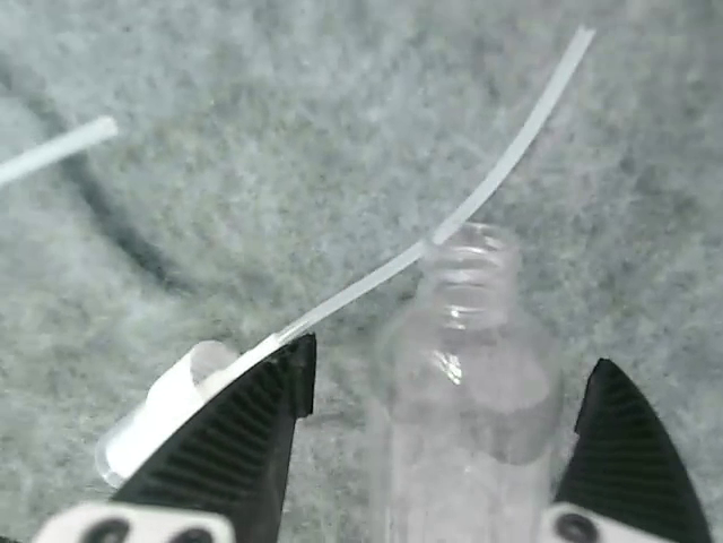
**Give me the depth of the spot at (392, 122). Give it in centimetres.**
I'd estimate 11.5 centimetres.

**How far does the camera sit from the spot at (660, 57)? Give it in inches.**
The depth is 4.4 inches.

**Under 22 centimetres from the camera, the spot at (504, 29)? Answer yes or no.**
Yes

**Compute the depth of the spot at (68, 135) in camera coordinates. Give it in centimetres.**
About 11.4 centimetres from the camera.

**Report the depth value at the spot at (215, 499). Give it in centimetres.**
Approximately 8.4 centimetres.

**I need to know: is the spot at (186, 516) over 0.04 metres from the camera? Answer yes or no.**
Yes

